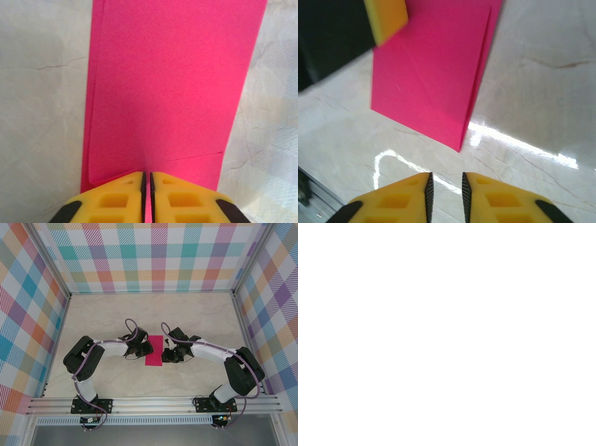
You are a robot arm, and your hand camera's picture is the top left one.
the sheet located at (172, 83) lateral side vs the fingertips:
right
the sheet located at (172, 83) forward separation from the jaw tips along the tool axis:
0.021 metres
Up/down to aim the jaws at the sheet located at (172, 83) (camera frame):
up
